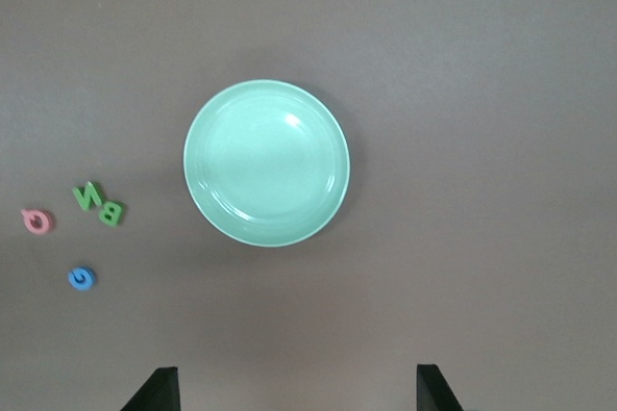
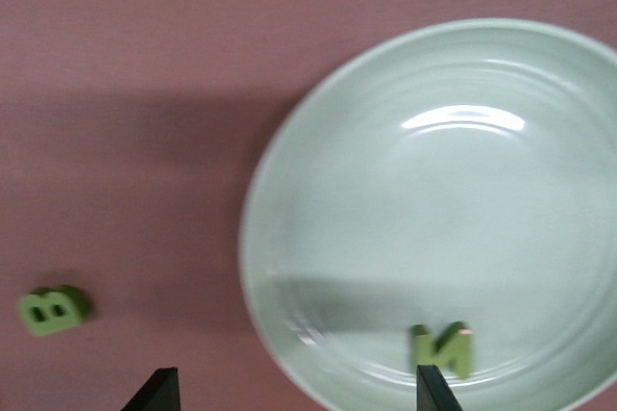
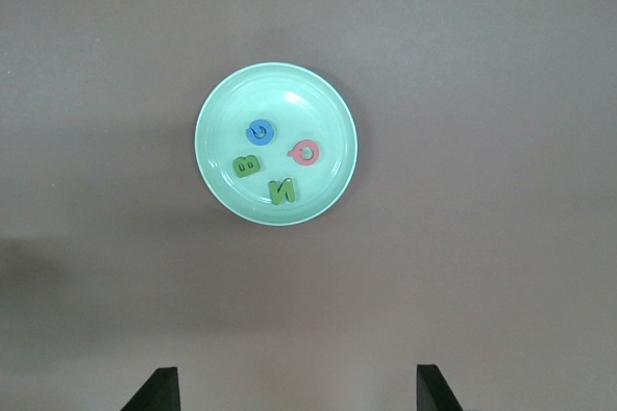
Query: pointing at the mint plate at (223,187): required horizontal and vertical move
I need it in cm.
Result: 11.5 cm left, then 6.8 cm up
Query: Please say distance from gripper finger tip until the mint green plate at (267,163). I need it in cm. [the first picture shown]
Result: roughly 36.6 cm
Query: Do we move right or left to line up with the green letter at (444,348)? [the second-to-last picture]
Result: right
